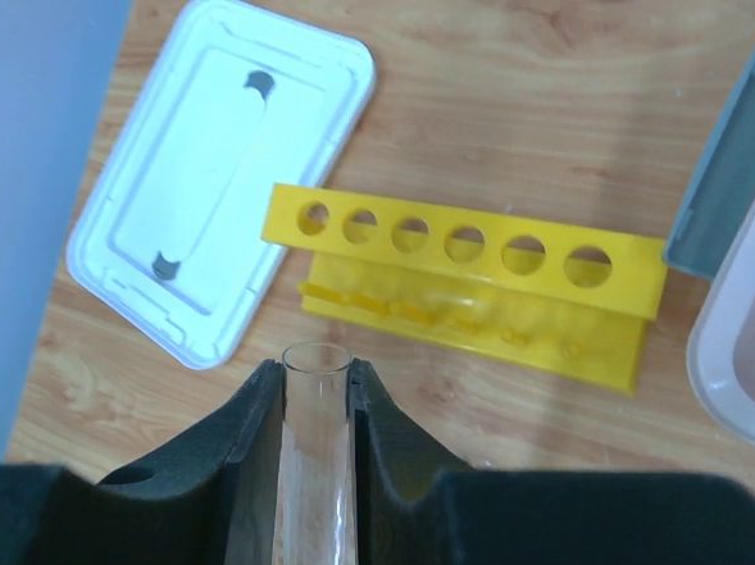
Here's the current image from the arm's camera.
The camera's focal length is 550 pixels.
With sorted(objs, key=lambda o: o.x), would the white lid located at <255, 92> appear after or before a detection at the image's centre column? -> before
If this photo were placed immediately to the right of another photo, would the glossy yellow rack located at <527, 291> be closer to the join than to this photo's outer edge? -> no
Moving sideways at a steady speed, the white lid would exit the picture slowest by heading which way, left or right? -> right
